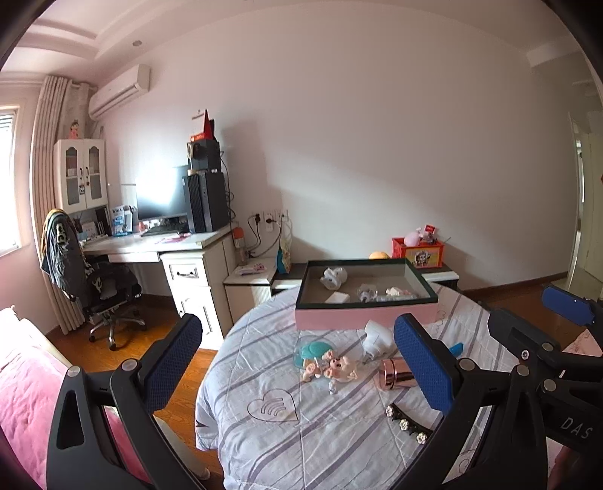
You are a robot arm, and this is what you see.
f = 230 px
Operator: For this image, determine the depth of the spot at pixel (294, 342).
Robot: around 0.39 metres
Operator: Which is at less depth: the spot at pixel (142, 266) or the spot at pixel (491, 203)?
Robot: the spot at pixel (491, 203)
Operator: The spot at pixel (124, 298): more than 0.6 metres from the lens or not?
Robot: yes
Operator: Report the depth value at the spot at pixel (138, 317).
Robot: around 1.67 metres
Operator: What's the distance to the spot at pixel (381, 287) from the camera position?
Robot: around 0.55 metres
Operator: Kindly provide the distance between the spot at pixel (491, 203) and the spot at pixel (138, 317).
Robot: around 3.17 metres
